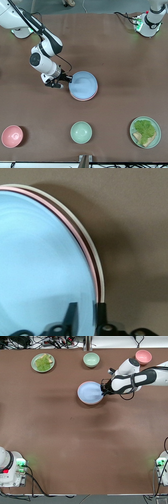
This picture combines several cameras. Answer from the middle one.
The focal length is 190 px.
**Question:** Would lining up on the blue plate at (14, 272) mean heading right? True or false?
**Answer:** False.

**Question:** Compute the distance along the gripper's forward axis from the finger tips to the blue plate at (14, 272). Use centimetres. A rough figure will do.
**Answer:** 6

